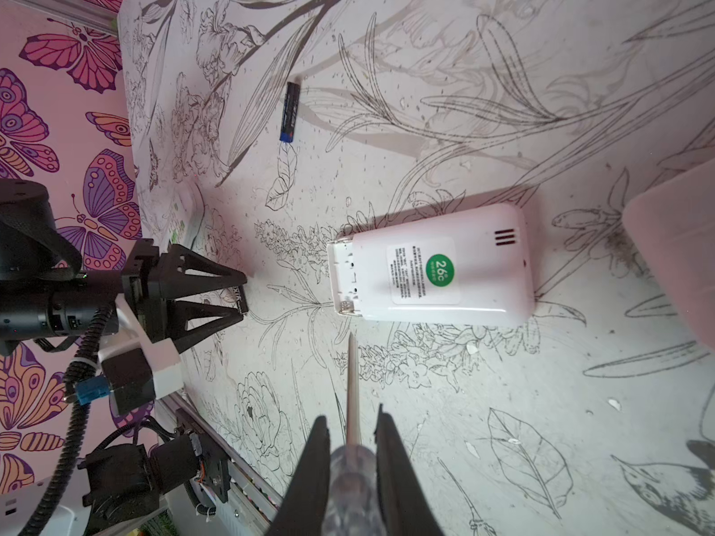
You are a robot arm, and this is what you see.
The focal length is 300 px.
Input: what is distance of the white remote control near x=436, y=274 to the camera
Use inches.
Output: about 6.2 inches
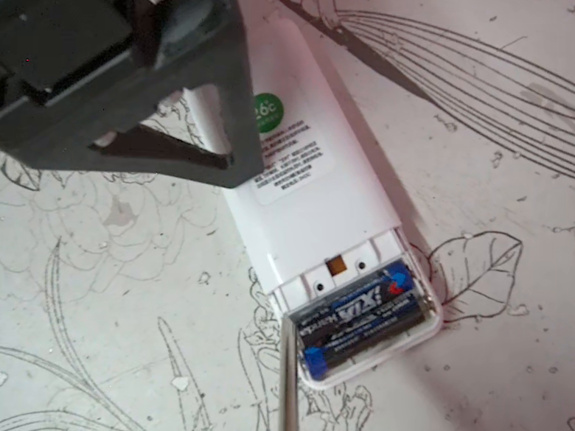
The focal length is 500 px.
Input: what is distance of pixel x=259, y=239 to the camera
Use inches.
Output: about 7.0 inches
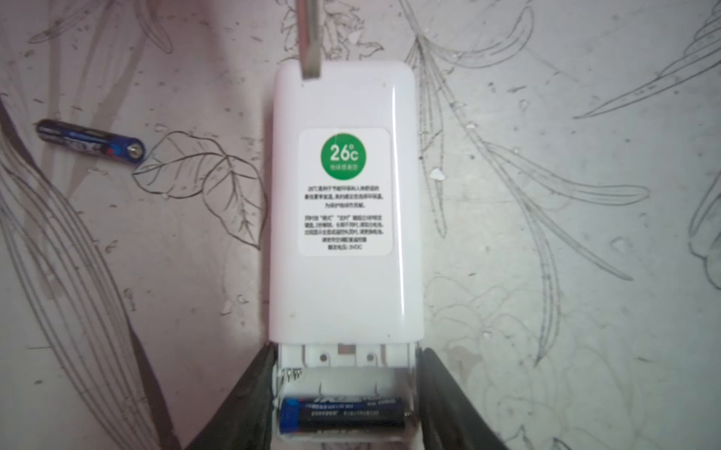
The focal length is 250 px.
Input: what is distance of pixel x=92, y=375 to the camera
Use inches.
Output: about 4.1 inches
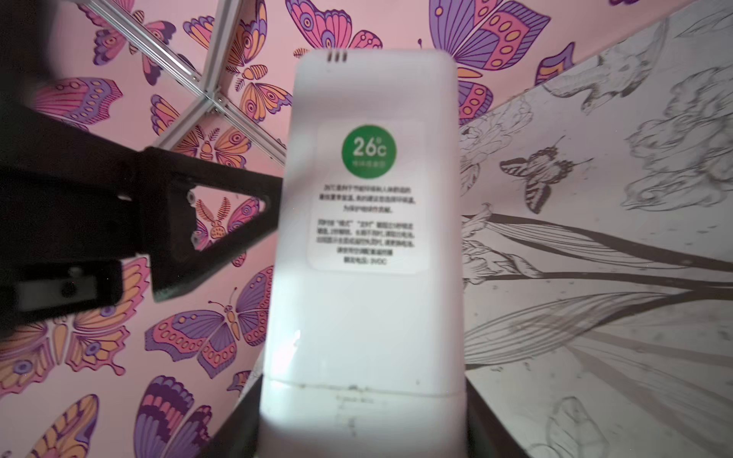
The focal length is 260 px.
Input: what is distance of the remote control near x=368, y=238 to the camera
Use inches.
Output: about 2.9 inches
